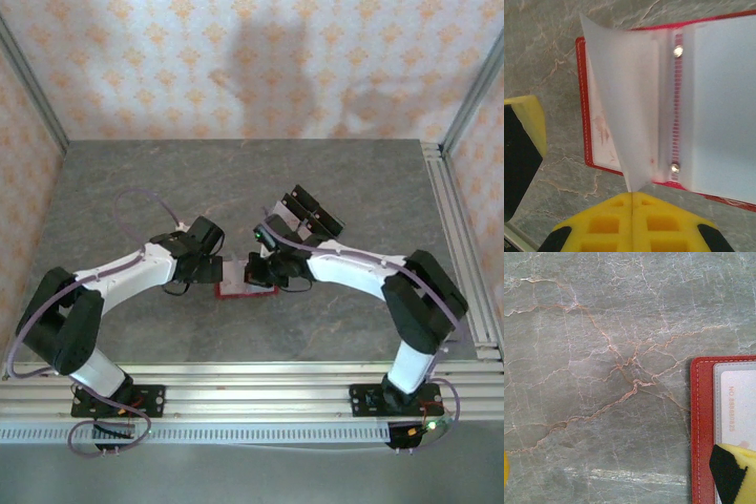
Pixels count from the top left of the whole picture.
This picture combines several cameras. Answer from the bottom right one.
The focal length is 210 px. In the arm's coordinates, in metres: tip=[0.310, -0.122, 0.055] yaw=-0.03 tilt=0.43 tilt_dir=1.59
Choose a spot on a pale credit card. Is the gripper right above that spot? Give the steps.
Pale credit card: at (747, 404)
Where the gripper would land: (610, 428)
Error right in the image: about 0.089 m
Error up in the image: about 0.016 m
Image right, in the arm's axes = (cos(yaw), sin(yaw)) = (cos(-0.03), sin(-0.03)) = (1.000, -0.030)
Image up, in the arm's axes = (-sin(yaw), cos(yaw)) = (0.030, 1.000)
Move = error right * image right + error up * image up = 0.089 * (1.000, -0.030) + 0.016 * (0.030, 1.000) = (0.089, 0.013) m
Target = tip + move = (0.310, -0.122) + (0.089, 0.013) = (0.399, -0.109) m
Length of the move = sqrt(0.089^2 + 0.013^2) = 0.090 m
Lined up (within 0.02 m)? 0.090 >= 0.02, so no
